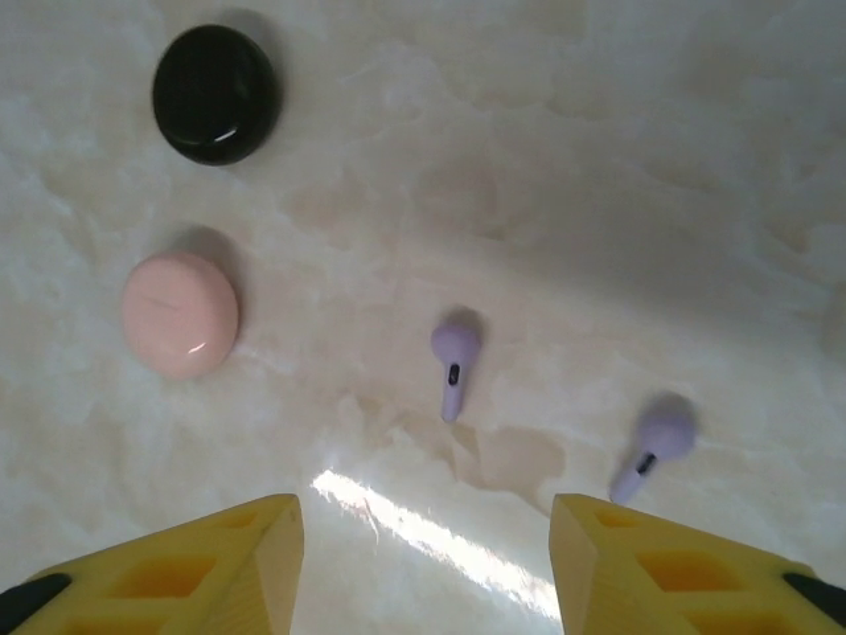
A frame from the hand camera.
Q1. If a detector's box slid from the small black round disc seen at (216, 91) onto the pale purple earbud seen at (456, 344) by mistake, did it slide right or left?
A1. right

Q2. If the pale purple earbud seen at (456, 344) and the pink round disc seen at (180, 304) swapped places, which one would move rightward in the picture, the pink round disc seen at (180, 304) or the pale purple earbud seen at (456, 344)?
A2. the pink round disc

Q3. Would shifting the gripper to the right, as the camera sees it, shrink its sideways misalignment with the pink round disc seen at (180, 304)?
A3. no

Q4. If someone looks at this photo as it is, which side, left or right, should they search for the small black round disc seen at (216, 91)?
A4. left

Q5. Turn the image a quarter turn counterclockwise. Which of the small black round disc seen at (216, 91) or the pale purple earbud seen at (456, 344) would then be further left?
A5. the small black round disc

